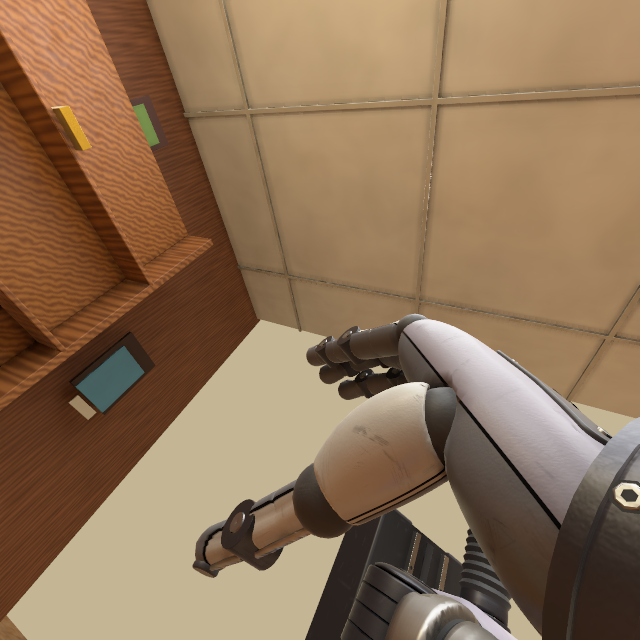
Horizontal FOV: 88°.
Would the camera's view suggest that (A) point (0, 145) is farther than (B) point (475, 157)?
No

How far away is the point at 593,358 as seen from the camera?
6.020 ft

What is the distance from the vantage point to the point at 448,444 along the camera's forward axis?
0.070m

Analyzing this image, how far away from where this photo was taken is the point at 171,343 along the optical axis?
2286mm

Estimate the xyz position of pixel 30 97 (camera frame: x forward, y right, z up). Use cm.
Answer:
(107.3, -94.6, 72.7)

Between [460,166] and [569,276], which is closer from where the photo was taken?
[460,166]

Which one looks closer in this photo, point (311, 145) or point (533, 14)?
point (533, 14)

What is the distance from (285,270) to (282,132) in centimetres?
95.2

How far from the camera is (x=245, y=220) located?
93.12 inches

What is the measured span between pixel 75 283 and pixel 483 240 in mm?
1942

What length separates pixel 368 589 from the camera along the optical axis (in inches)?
14.22

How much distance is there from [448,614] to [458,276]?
180.3 centimetres

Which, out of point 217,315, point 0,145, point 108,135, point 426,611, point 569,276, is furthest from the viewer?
point 217,315

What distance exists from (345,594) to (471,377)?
583 millimetres

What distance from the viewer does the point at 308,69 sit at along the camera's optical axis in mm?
1545

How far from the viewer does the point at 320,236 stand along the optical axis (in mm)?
2156

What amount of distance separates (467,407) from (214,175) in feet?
8.152

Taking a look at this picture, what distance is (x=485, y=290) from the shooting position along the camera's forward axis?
1.878 metres

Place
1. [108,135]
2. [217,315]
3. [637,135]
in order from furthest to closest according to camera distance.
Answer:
[217,315] > [108,135] > [637,135]

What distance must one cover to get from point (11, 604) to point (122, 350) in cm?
141.9

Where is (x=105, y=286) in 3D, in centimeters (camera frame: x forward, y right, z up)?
(154.0, -100.6, 15.7)

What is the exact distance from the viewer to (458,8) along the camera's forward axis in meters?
1.195

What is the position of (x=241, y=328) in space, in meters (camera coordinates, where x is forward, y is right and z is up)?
(2.953, -0.706, -0.076)
